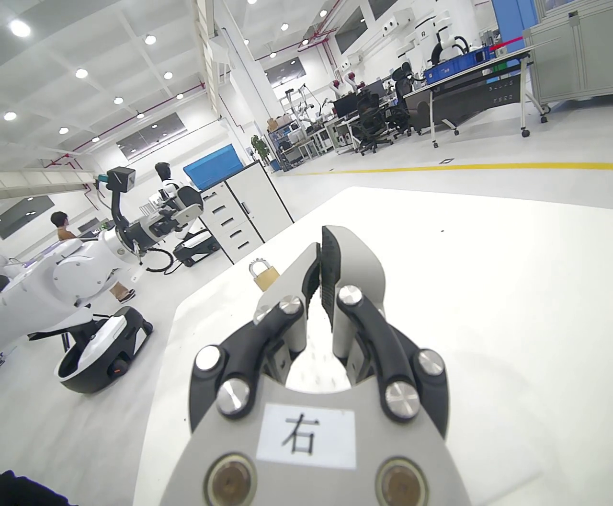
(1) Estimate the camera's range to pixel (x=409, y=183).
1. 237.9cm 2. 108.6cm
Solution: 1.
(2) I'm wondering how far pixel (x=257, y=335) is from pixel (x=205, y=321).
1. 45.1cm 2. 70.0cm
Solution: 1.
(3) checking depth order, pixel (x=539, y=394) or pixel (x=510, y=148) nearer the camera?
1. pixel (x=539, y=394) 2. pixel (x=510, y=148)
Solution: 1.
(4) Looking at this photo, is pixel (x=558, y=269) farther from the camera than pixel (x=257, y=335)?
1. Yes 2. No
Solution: 1.
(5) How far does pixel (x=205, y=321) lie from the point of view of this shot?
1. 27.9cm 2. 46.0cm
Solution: 2.
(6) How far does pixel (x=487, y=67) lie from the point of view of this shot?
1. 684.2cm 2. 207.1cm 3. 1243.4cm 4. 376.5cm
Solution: 2.
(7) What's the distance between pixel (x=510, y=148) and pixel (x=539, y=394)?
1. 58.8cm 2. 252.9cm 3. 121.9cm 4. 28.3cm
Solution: 2.
